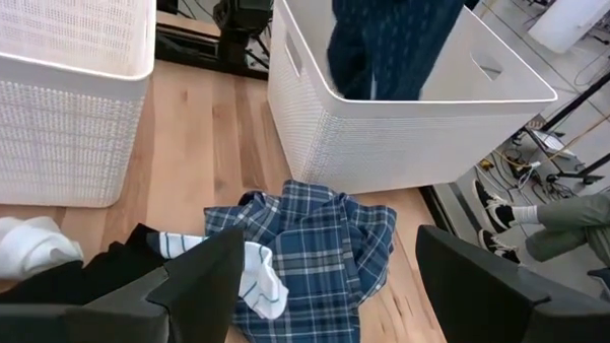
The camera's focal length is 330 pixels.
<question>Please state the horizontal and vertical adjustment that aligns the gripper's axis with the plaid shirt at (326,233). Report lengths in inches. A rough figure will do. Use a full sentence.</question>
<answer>The sideways and vertical offset from the gripper's axis to the plaid shirt at (326,233) is 1 inch right and 5 inches down.</answer>
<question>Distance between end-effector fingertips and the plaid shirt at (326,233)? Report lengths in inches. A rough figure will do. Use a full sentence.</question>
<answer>Measured at the fingertips, my distance to the plaid shirt is 10 inches.</answer>
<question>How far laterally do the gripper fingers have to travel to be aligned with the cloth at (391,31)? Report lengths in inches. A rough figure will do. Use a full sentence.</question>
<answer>With respect to the gripper tips, the lateral displacement of the cloth at (391,31) is 4 inches right.</answer>
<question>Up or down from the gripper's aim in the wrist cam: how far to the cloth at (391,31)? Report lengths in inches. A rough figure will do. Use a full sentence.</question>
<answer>To bring the jaws onto the cloth at (391,31) vertically in the wrist view, the gripper should travel 3 inches up.</answer>
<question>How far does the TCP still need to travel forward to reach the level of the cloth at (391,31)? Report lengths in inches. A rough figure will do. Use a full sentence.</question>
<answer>Looking down the gripper's axis, the fingertips are behind the cloth at (391,31) by 13 inches.</answer>
